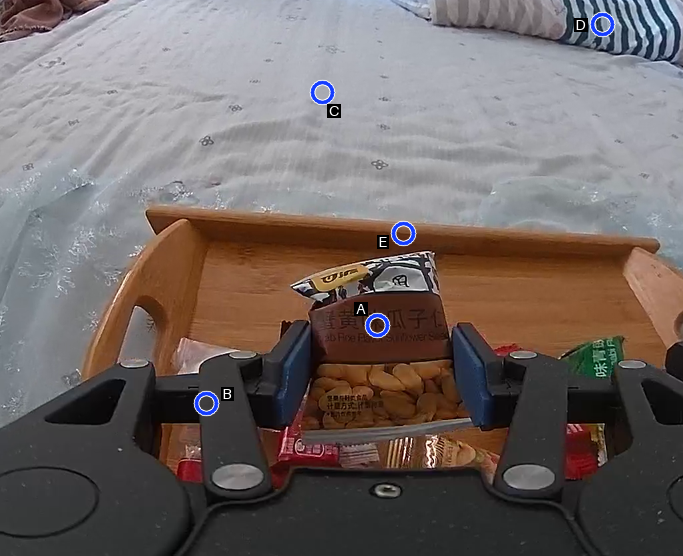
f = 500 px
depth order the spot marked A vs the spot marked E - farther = The spot marked E.
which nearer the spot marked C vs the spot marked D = The spot marked C.
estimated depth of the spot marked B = 3 inches.
